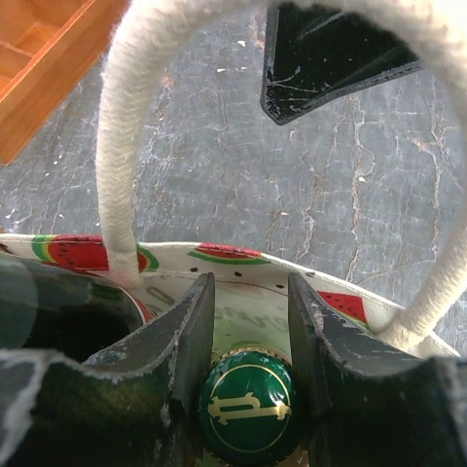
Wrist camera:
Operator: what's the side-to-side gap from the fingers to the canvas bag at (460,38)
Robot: Right 3.3 cm.
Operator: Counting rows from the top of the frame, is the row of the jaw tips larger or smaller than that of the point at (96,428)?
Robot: Smaller.
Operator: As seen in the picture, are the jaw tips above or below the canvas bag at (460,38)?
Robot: Below.
